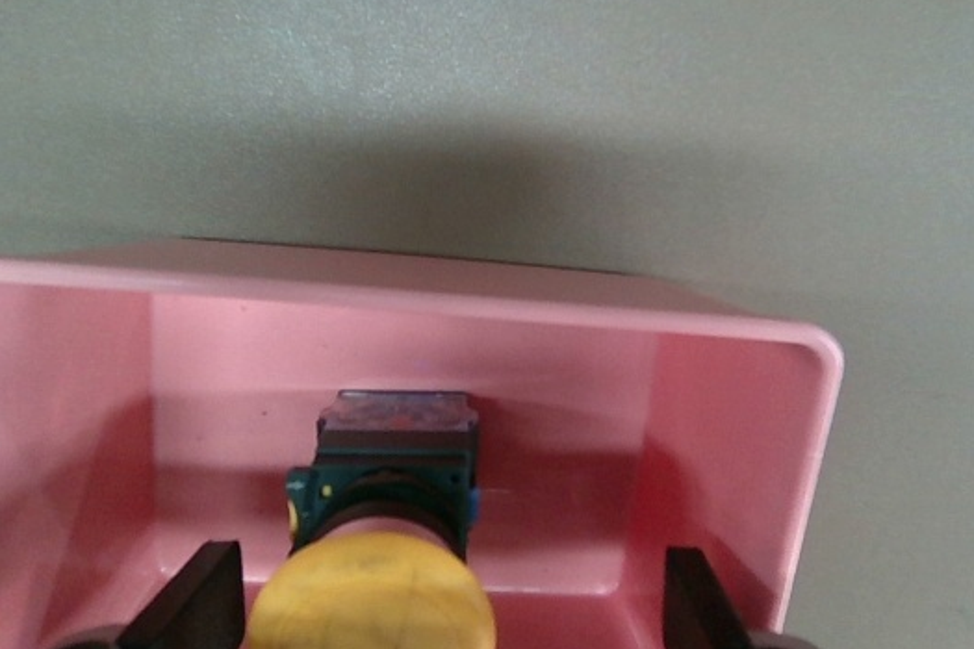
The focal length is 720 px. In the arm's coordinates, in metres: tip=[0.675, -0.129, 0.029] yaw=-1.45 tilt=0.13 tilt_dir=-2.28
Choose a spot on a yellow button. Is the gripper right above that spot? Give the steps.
Yellow button: at (373, 635)
Going straight down, the gripper lands at: (460, 564)
Gap right in the image ≈ -0.014 m
Gap up in the image ≈ 0.020 m, ignoring height (the point only appears below the landing spot because of the viewpoint)
Image right, in the arm's axes = (cos(yaw), sin(yaw)) = (cos(-1.45), sin(-1.45)) = (0.121, -0.993)
Image up, in the arm's axes = (-sin(yaw), cos(yaw)) = (0.993, 0.121)
Move = gap right · image right + gap up · image up = -0.014 · (0.121, -0.993) + 0.020 · (0.993, 0.121) = (0.018, 0.016) m
Goal = tip + move = (0.675, -0.129) + (0.018, 0.016) = (0.693, -0.113) m
Length of the move = √(0.018² + 0.016²) = 0.024 m
Lined up (within 0.02 m)? 0.024 ≥ 0.02, so no
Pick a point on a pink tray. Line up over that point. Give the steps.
Pink tray: at (724, 412)
Going straight down, the gripper lands at: (460, 564)
Gap right in the image ≈ 0.058 m
Gap up in the image ≈ 0.037 m
Image right, in the arm's axes = (cos(yaw), sin(yaw)) = (cos(-1.45), sin(-1.45)) = (0.121, -0.993)
Image up, in the arm's axes = (-sin(yaw), cos(yaw)) = (0.993, 0.121)
Move = gap right · image right + gap up · image up = 0.058 · (0.121, -0.993) + 0.037 · (0.993, 0.121) = (0.044, -0.053) m
Goal = tip + move = (0.675, -0.129) + (0.044, -0.053) = (0.719, -0.182) m
Length of the move = √(0.044² + (-0.053)²) = 0.069 m
Already lined up (within 0.02 m)? 0.069 ≥ 0.02, so no
